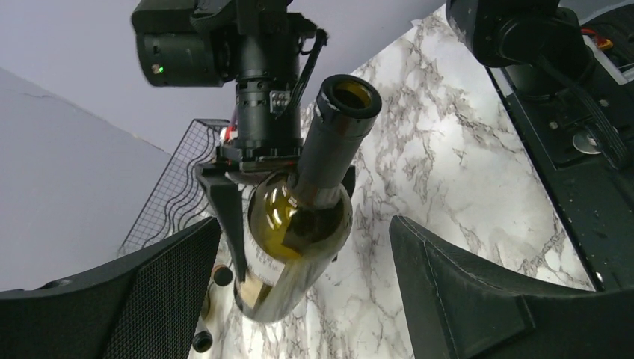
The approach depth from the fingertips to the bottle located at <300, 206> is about 0.04 meters.
